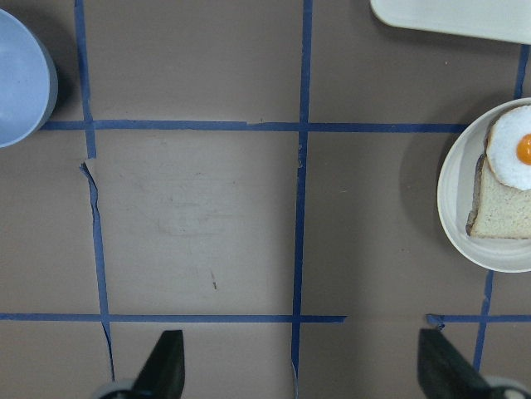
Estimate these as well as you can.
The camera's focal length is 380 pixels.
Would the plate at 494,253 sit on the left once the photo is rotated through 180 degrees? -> yes
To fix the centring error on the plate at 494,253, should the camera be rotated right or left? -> right
